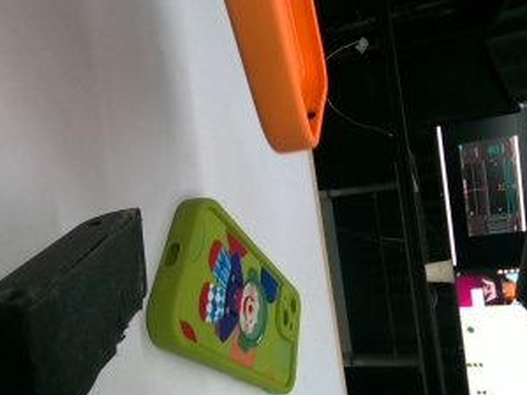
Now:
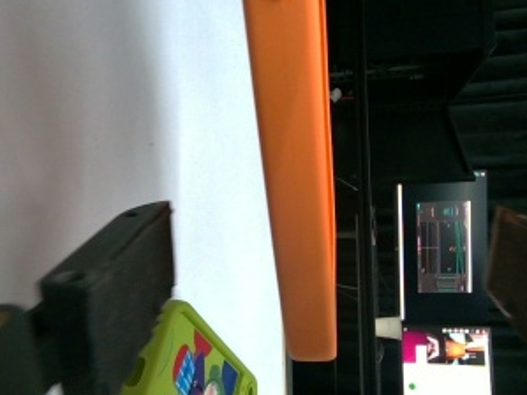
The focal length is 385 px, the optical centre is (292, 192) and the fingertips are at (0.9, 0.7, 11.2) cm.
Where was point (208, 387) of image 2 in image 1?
[248, 285]
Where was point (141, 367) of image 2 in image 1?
[176, 250]
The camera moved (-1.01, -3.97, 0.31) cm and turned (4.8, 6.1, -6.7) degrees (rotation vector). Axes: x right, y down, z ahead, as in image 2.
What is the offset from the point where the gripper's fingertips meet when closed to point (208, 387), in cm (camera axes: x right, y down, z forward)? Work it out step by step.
Match in image 1: (248, 285)
Lens distortion: small
With the camera's turn undone = (248, 285) rotated by (-4.8, -6.1, 6.7) degrees = (191, 314)
Shift in y = 314 - 387 = -73 px
Pixels from centre = 314 - 192 = 122 px
Depth = (focal length * move down - pixels from centre * move ahead) / shift = (385 * (-3.97) - 122 * 0.31) / (-73) = (-1528.45 - 37.82) / (-73) = -1566.27 / (-73) = 21.5 cm
Right of the camera = (x - centre x) * depth / focal length = (208 - 292) * 21.5 / 385 = -4.7 cm
Down from the camera = (y - centre y) * depth / focal length = (387 - 192) * 21.5 / 385 = 10.9 cm
Offset = (right, down, depth) - fingertips = (-4.7, 10.9, 21.5) - (0.9, 0.7, 11.2) = (-5.6, 10.2, 10.3) cm
Between the fingers? no
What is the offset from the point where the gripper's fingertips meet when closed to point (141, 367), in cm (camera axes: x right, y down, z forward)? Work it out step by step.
Match in image 1: (176, 250)
Lens distortion: small
With the camera's turn undone = (176, 250) rotated by (-4.8, -6.1, 6.7) degrees = (119, 269)
Shift in y = 269 - 367 = -98 px
Pixels from centre = 269 - 192 = 77 px
Depth = (focal length * move down - pixels from centre * move ahead) / shift = (385 * (-3.97) - 77 * 0.31) / (-98) = (-1528.45 - 23.87) / (-98) = -1552.32 / (-98) = 15.8 cm
Right of the camera = (x - centre x) * depth / focal length = (141 - 292) * 15.8 / 385 = -6.2 cm
Down from the camera = (y - centre y) * depth / focal length = (367 - 192) * 15.8 / 385 = 7.2 cm
Offset = (right, down, depth) - fingertips = (-6.2, 7.2, 15.8) - (0.9, 0.7, 11.2) = (-7.1, 6.5, 4.6) cm
Between the fingers? no
